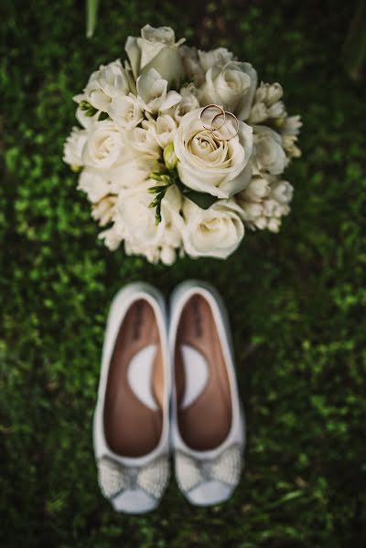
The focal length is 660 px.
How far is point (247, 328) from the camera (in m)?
0.863
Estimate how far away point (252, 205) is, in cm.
54.7
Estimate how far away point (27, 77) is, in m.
0.851
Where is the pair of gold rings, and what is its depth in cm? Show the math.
Position in the image: (220, 122)
Edge pixels: (202, 109), (236, 134)
Size in the image = sqrt((236 - 202)**2 + (134 - 109)**2) = 42 px
Actual size ~ 3.2 cm
Depth = focal length * actual size / size in the image = 660 * 3.2 / 42 = 50.3 cm
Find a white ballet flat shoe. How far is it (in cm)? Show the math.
Position in the image: (134, 402)
Edge pixels: (130, 511), (137, 283)
Size in the image = sqrt((137 - 130)**2 + (511 - 283)**2) = 228 px
Actual size ~ 28.3 cm
Depth = focal length * actual size / size in the image = 660 * 28.3 / 228 = 81.9 cm
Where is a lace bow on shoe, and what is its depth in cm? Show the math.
Position in the image: (133, 477)
Edge pixels: (98, 478), (168, 476)
Size in the image = sqrt((168 - 98)**2 + (478 - 476)**2) = 70 px
Actual size ~ 8.4 cm
Depth = focal length * actual size / size in the image = 660 * 8.4 / 70 = 79.2 cm
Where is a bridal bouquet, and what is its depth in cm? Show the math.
Position in the image: (181, 149)
Edge pixels: (91, 74), (278, 229)
Size in the image = sqrt((278 - 91)**2 + (229 - 74)**2) = 243 px
Actual size ~ 19.5 cm
Depth = focal length * actual size / size in the image = 660 * 19.5 / 243 = 53.0 cm
